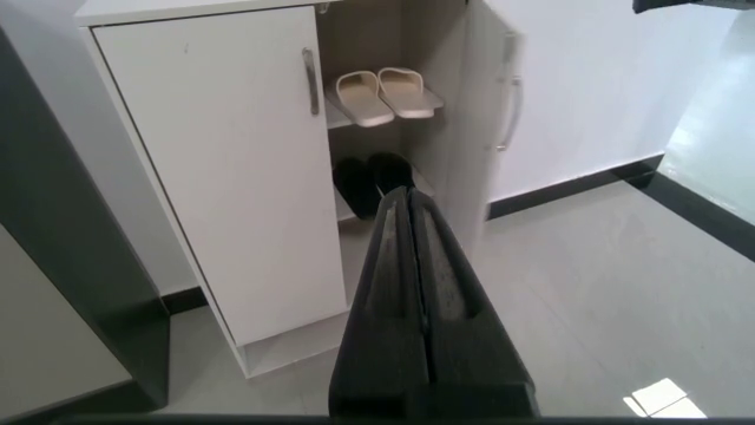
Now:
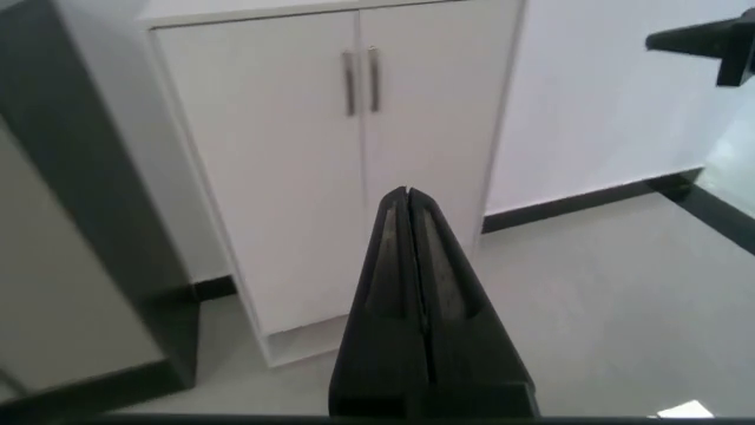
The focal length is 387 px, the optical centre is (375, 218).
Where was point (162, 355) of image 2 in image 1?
[128, 376]
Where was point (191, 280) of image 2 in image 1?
[158, 294]
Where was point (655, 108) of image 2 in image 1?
[617, 98]
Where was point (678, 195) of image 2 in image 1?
[643, 182]
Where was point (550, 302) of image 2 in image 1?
[526, 294]
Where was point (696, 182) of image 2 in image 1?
[658, 169]
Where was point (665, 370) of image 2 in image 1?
[639, 353]
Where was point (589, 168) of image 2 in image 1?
[557, 159]
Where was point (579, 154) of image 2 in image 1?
[547, 146]
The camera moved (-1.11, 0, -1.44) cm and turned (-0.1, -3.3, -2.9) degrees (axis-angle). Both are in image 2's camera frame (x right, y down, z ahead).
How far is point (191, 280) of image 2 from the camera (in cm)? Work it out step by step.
Match in image 1: (158, 294)
Lens distortion: small
Corrected for the turn = (158, 294) rotated by (0.1, 3.3, 2.9) degrees = (183, 281)
Shift in x = 183 - 191 = -8 px, too small to triangulate
Depth by eye ≈ 98.6 cm
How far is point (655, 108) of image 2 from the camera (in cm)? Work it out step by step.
Match in image 1: (617, 98)
Lens distortion: small
Corrected for the turn = (617, 98) rotated by (0.1, 3.3, 2.9) degrees = (655, 106)
Shift in y = 106 - 108 = -2 px, too small to triangulate
Depth by eye ≈ 112.6 cm
